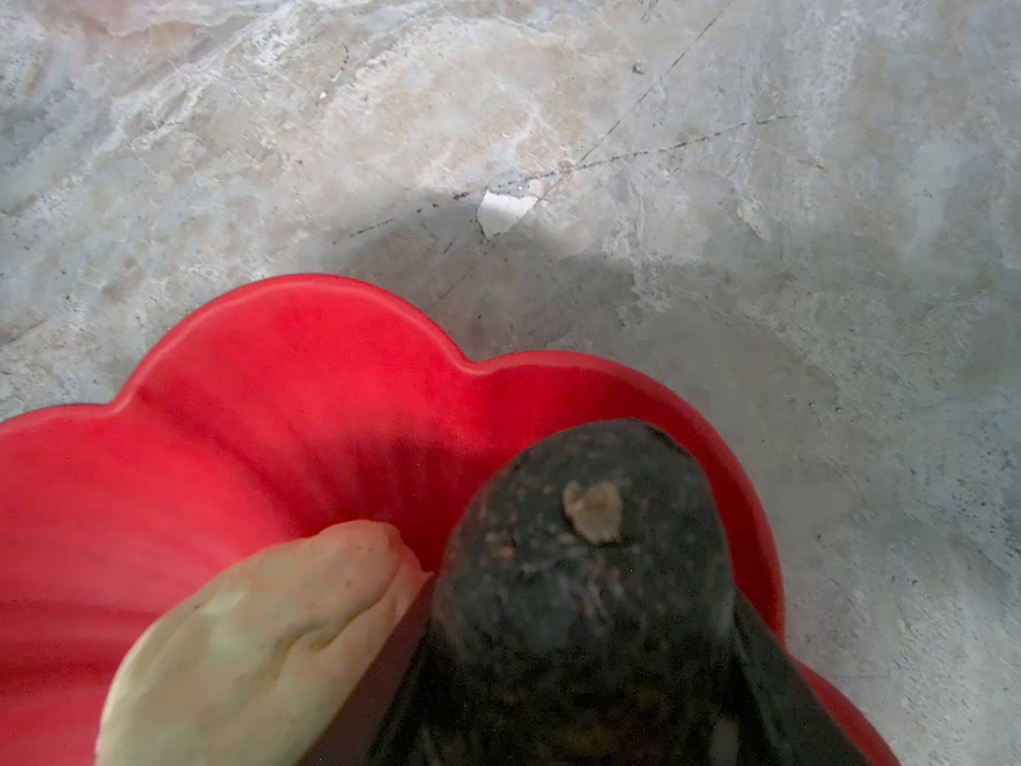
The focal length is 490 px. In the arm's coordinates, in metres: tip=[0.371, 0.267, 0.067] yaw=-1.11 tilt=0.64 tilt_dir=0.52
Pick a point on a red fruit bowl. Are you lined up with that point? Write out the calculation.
Red fruit bowl: pixel (306, 410)
Going straight down, the gripper lands at: (574, 603)
Error right in the image ≈ -0.076 m
Error up in the image ≈ 0.034 m
Image right, in the arm's axes = (cos(yaw), sin(yaw)) = (cos(-1.11), sin(-1.11)) = (0.445, -0.896)
Image up, in the arm's axes = (-sin(yaw), cos(yaw)) = (0.896, 0.445)
Move = error right × image right + error up × image up = -0.076 × (0.445, -0.896) + 0.034 × (0.896, 0.445) = (-0.003, 0.083) m
New position = tip + move = (0.371, 0.267) + (-0.003, 0.083) = (0.368, 0.350) m
Distance to move = √((-0.003)² + 0.083²) = 0.083 m
Lined up (within 0.02 m)? 0.083 ≥ 0.02, so no
